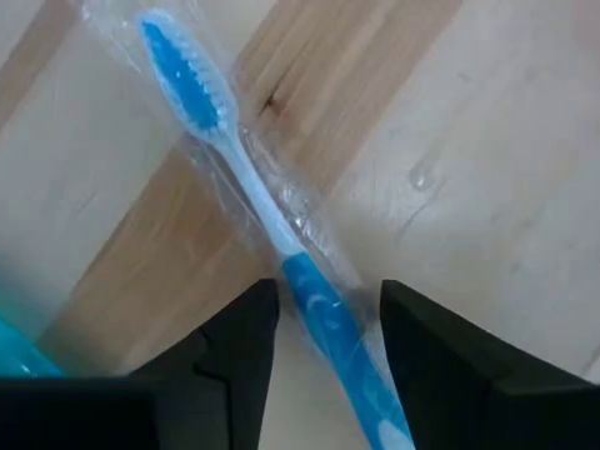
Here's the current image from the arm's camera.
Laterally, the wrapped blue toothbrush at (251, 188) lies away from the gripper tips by 2 centimetres to the left.
